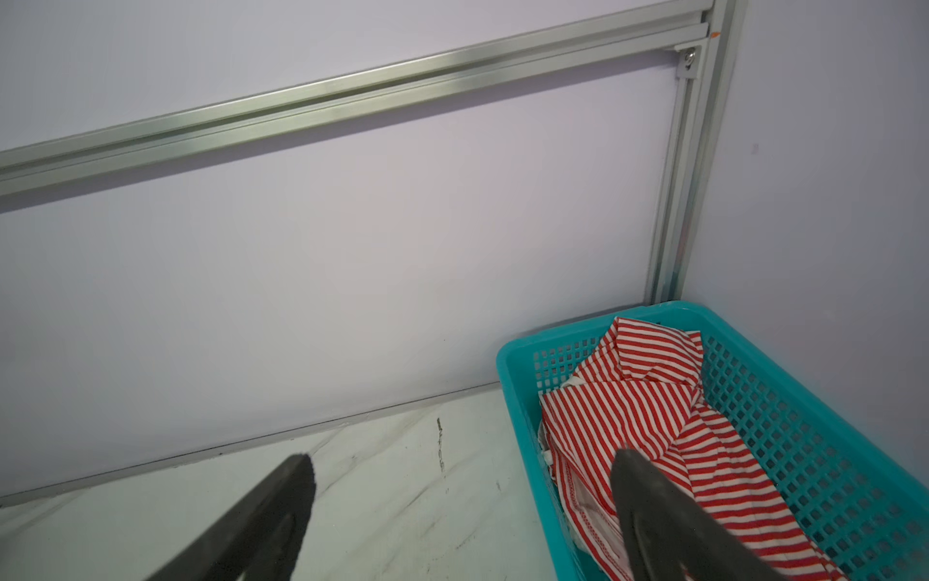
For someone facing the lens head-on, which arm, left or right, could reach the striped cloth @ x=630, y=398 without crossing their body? left
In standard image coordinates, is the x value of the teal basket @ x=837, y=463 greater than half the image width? yes
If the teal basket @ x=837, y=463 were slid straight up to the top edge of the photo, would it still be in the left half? no
